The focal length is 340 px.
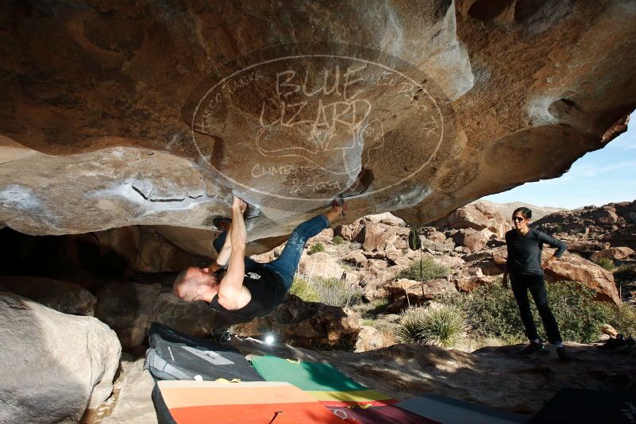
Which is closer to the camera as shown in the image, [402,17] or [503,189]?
[402,17]

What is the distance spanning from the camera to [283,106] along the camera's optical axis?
2338mm

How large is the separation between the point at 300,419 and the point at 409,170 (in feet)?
11.3

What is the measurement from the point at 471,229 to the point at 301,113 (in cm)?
2566

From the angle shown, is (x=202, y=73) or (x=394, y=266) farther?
(x=394, y=266)

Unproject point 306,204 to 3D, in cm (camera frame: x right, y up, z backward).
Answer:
(-15, 10, -439)

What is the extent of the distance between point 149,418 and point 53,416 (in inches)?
27.4

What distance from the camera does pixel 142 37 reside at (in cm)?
196

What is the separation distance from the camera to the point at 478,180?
209 inches

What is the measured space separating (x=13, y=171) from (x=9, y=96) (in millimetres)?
1411

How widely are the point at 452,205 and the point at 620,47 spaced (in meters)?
3.21

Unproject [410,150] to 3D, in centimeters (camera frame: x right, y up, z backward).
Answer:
(119, 80, -434)

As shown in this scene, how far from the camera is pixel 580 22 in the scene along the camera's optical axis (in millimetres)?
2895

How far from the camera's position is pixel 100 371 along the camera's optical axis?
3023mm

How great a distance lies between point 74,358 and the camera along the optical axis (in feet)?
8.73

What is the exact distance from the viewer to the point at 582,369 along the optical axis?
14.8 feet

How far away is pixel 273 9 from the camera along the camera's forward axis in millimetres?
1785

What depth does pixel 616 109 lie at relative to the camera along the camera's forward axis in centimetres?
386

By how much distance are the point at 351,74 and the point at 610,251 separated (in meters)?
24.3

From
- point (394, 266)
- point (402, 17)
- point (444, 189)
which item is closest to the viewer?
point (402, 17)

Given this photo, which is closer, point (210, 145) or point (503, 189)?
point (210, 145)

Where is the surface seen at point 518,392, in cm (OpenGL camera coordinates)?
(244, -219, -407)

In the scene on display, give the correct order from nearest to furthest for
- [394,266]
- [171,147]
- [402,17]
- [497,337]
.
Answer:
1. [402,17]
2. [171,147]
3. [497,337]
4. [394,266]
